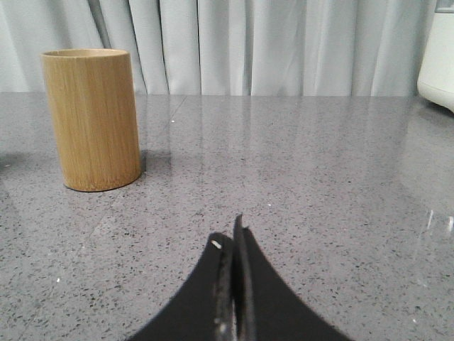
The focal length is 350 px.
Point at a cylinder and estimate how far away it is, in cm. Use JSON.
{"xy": [93, 117], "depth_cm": 32.4}
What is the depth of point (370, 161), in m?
0.423
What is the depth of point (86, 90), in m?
0.314
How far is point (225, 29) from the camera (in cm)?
72.4
